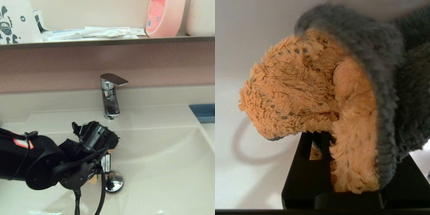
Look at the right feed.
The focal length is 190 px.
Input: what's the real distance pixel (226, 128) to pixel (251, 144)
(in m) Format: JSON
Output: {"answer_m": 0.027}
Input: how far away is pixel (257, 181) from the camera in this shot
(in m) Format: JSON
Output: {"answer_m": 0.181}
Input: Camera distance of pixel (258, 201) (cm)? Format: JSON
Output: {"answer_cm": 17.9}
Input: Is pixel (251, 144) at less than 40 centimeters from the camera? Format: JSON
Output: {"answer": true}
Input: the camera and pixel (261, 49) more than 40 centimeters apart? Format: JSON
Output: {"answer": false}
